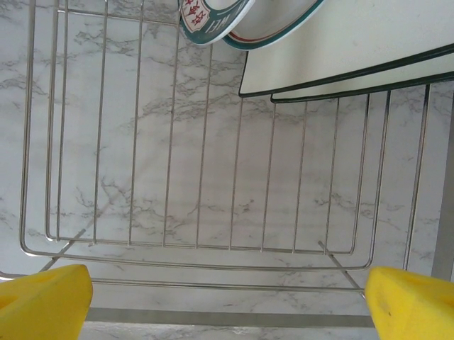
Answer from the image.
(1) If someone blew on the dish rack seen at column 306, row 258 from the side facing the middle of the photo, which way would it drift in the image, right or left?
Solution: Right.
(2) Which half of a mirrored copy of this photo contains the part of the dish rack seen at column 306, row 258, right or left?
Solution: Left.
